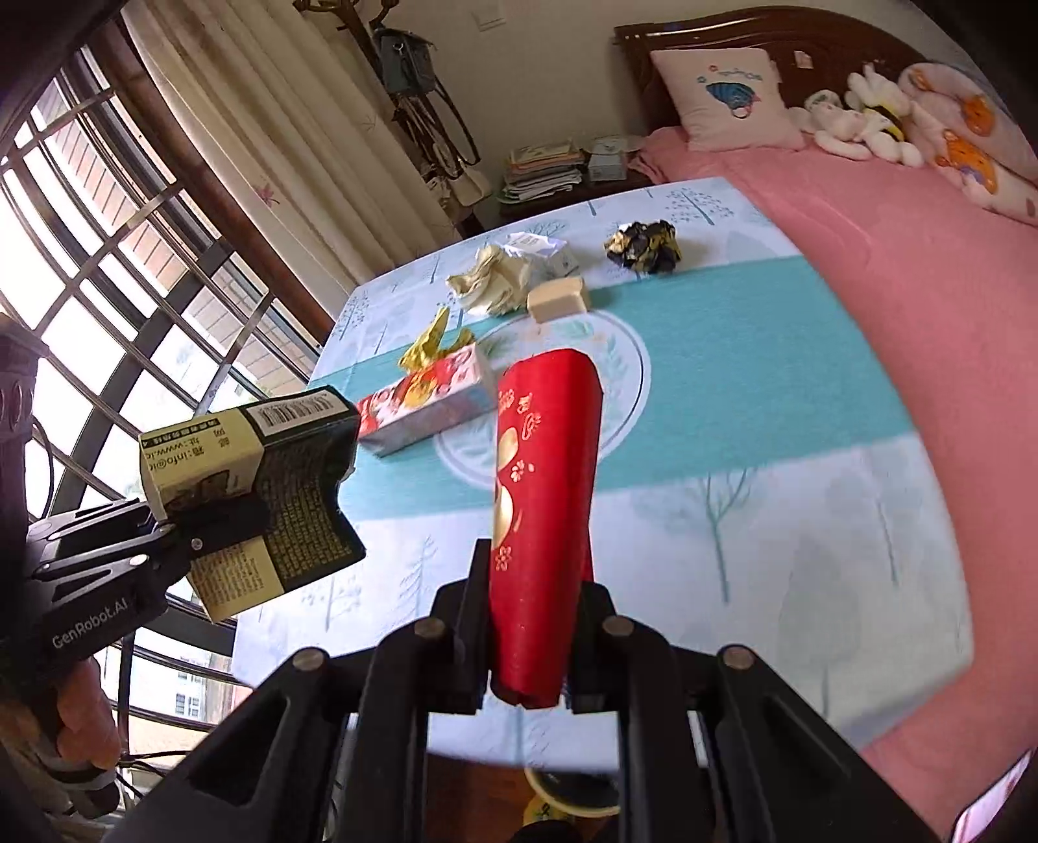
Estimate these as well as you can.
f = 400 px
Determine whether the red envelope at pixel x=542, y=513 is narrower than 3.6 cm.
yep

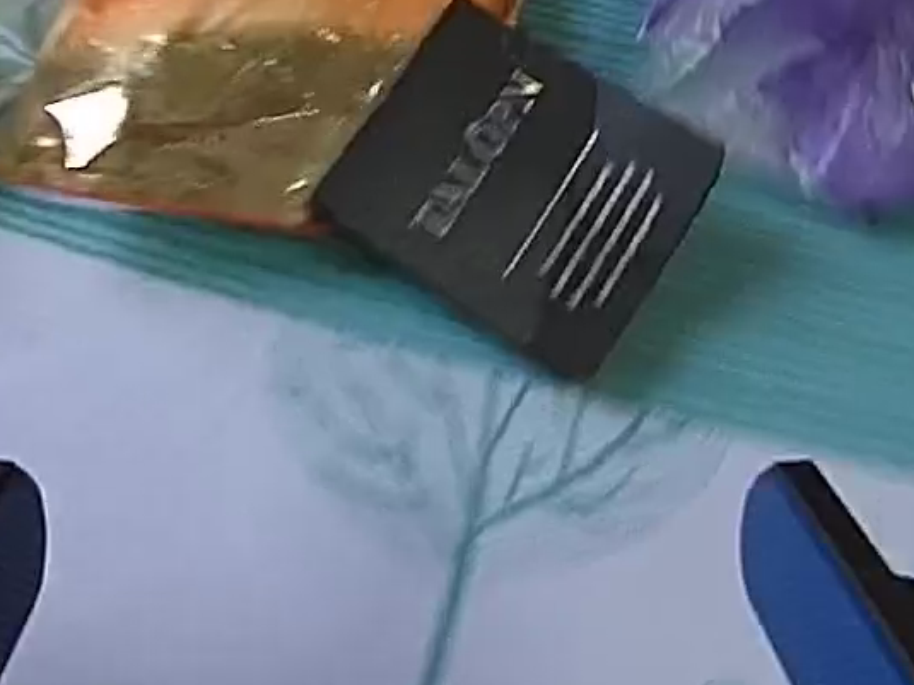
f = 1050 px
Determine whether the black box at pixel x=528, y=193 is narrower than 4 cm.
nope

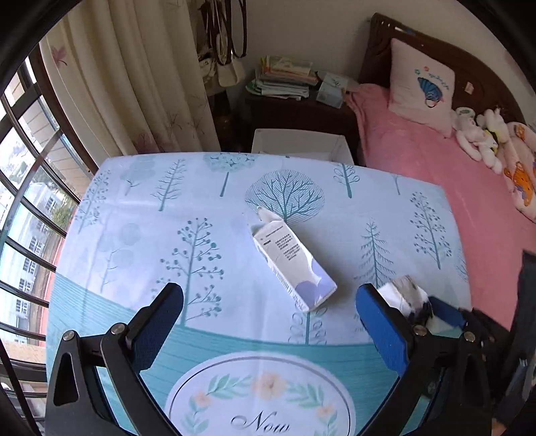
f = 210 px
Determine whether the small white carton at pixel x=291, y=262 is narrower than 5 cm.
yep

